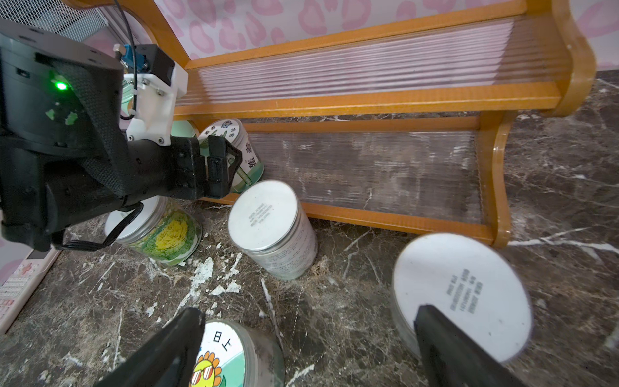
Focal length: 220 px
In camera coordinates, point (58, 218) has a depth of 15.0 centimeters.
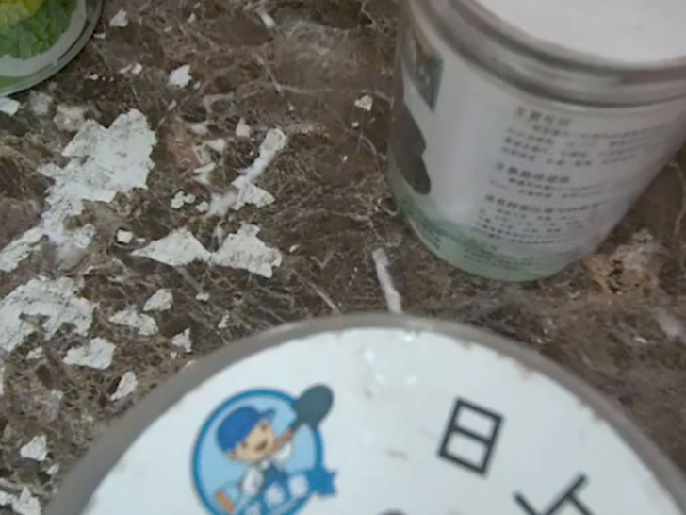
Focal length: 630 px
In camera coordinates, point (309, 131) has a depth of 23.9 centimeters.
